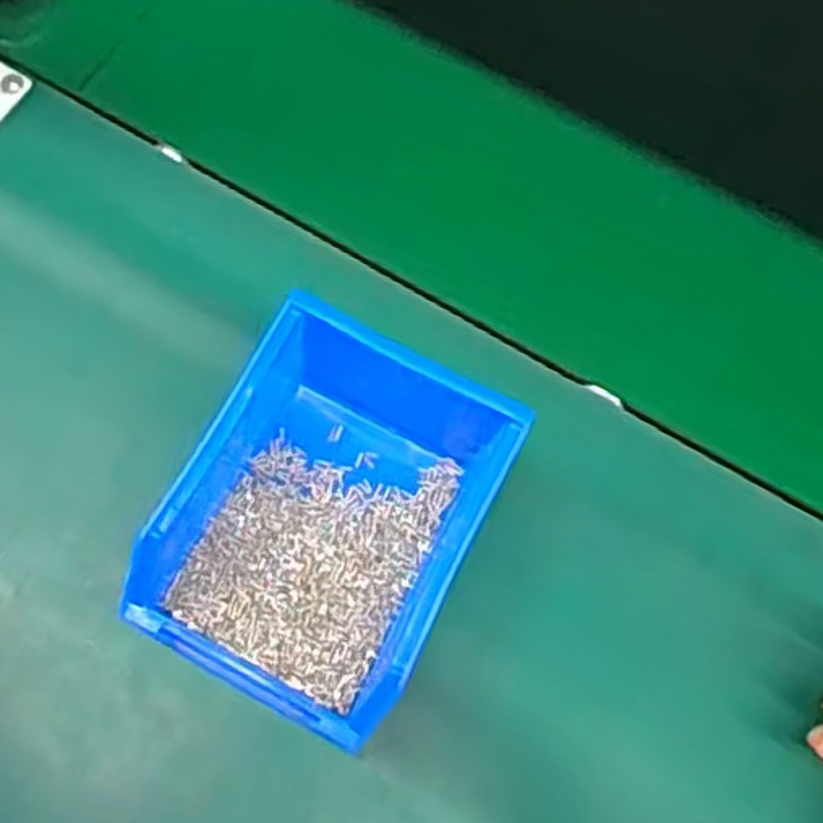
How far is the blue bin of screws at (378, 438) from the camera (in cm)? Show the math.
Edges: (411, 350), (235, 688)
True size ≈ 15.2 cm
Size in the image = √((411 - 235)² + (688 - 350)²) = 381 px
Focal length ≈ 990 px
Depth = focal length × true size / size in the image = 990 × 15.2 / 381 = 39.5 cm
